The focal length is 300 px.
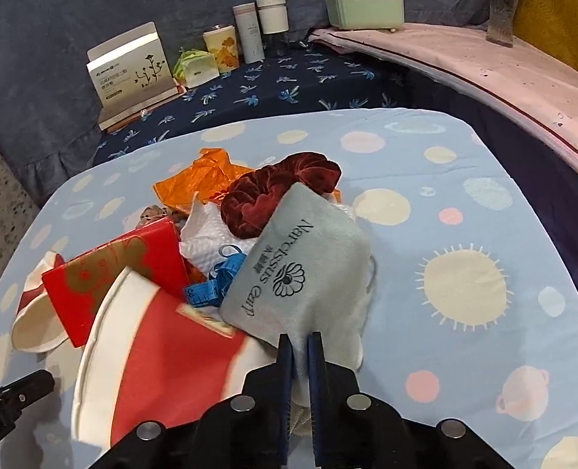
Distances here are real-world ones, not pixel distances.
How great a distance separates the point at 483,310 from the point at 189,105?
0.639 meters

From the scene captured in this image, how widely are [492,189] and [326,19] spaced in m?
0.805

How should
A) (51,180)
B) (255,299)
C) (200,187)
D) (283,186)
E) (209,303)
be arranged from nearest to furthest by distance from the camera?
(255,299), (209,303), (283,186), (200,187), (51,180)

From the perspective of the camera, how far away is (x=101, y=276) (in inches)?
5.79

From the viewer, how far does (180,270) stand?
16.5 centimetres

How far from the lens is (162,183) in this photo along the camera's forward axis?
23.0cm

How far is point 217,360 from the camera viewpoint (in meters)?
0.122

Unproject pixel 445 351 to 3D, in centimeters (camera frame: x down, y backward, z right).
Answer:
(6.5, -14.7, 8.9)

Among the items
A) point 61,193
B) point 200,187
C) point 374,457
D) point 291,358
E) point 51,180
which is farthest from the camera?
point 51,180

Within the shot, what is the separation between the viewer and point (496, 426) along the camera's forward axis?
10.9 cm

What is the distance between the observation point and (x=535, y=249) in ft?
0.590

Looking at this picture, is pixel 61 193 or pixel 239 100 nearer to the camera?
pixel 61 193

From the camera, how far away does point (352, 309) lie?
5.46 inches

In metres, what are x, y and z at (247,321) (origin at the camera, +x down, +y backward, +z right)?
(0.038, -0.128, -0.018)

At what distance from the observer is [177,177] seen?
240mm

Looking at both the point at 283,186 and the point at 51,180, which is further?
the point at 51,180

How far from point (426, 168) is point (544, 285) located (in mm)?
153

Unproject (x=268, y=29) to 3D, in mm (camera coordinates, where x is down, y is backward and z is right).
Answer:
(-595, -729, -65)

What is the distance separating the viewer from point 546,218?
427 mm

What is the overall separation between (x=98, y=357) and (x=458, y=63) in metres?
0.573

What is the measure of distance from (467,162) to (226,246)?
0.813 feet

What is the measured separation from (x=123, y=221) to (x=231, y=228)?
0.567 feet
